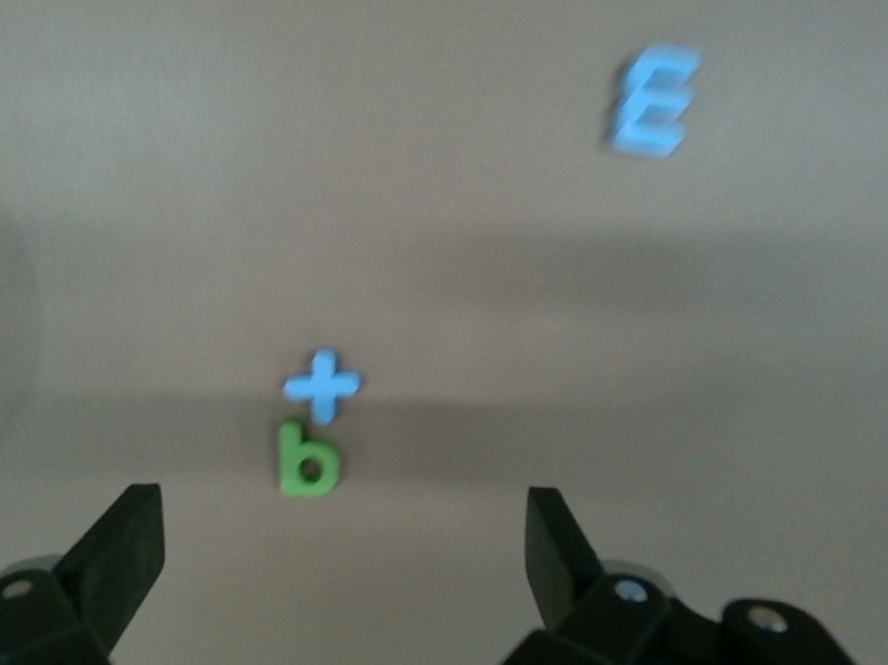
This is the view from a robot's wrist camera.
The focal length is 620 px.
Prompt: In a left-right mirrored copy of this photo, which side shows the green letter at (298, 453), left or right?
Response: right

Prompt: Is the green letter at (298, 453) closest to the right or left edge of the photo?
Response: left

